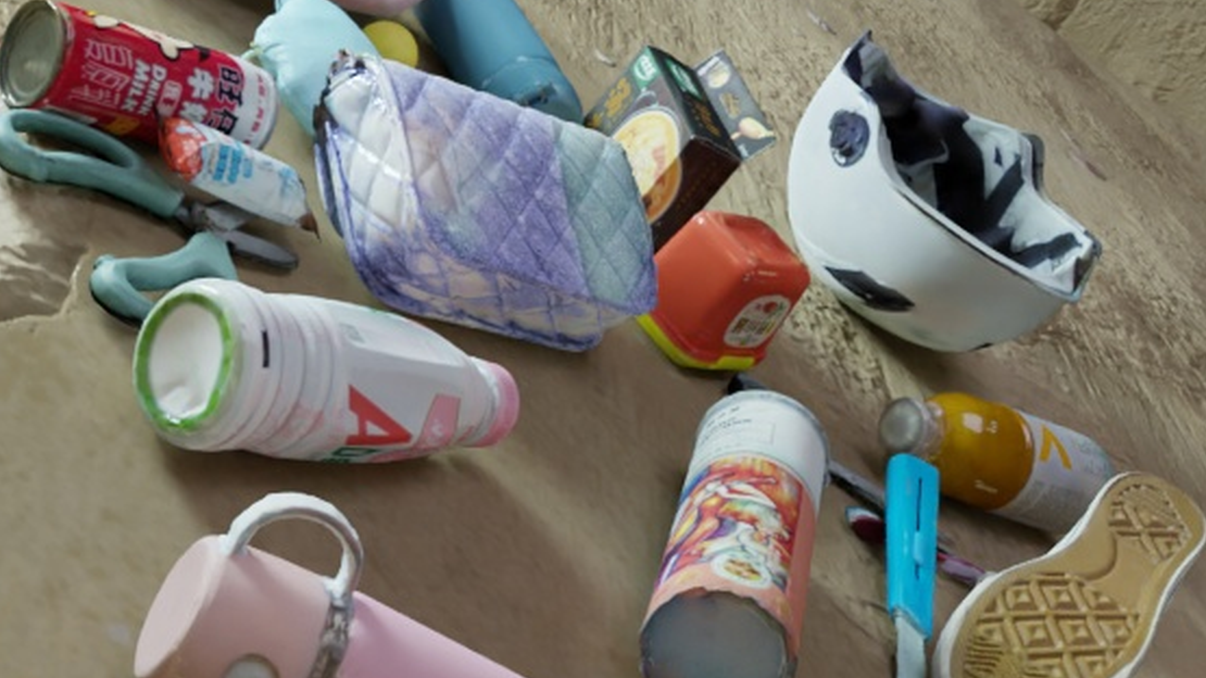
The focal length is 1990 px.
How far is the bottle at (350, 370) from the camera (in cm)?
84.7
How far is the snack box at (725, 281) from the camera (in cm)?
118.8
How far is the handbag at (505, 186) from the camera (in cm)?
106.0
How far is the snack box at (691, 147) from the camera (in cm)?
124.2
